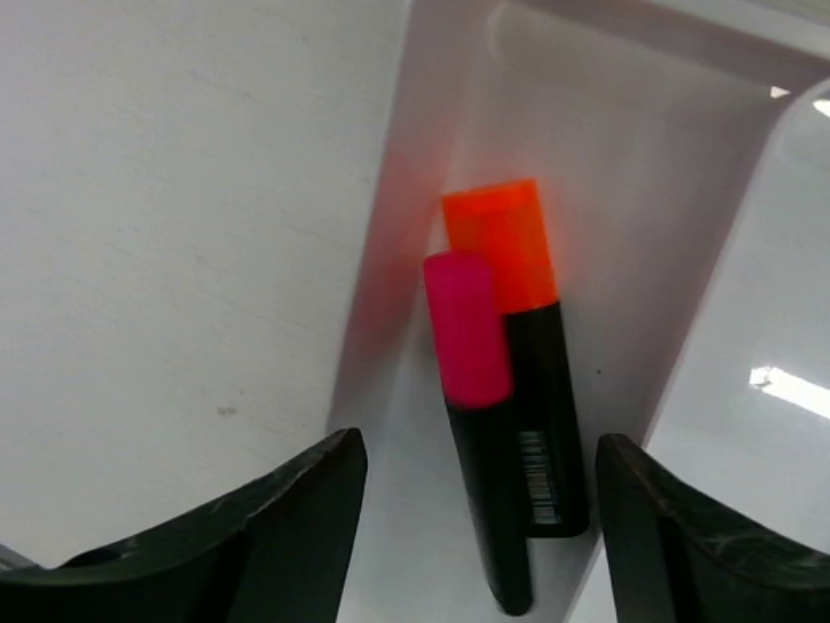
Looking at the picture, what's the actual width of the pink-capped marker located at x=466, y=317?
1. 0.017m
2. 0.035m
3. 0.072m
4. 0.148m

1.

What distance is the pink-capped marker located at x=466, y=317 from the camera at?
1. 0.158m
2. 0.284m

1.

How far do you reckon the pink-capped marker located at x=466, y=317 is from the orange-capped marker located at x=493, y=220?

0.025m

